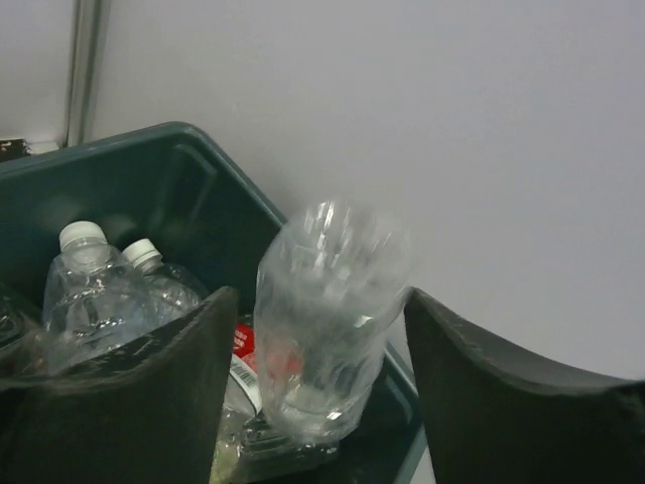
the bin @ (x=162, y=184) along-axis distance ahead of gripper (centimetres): 18.4
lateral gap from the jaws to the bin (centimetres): left: 14.1
